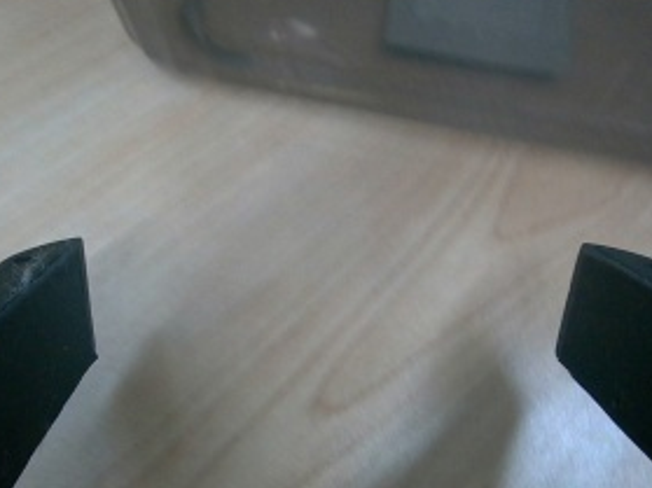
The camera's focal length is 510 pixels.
For the point at <468, 10> versus the point at <487, 260>, the deeper object is the point at <468, 10>.
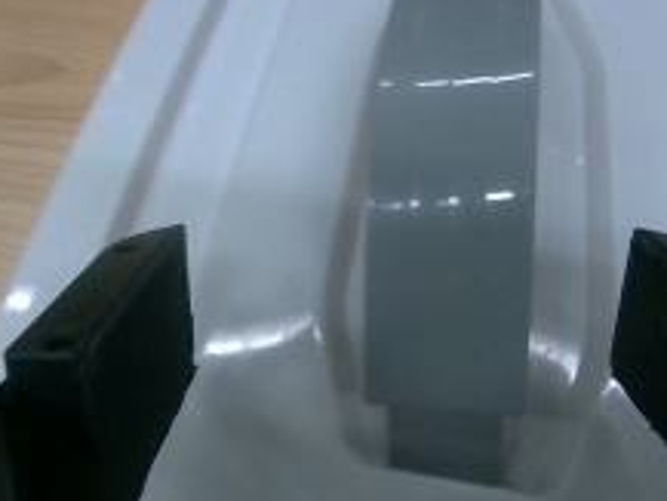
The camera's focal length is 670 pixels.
For the point at <109, 388> versus the point at <453, 142>, the deeper object is the point at <453, 142>.
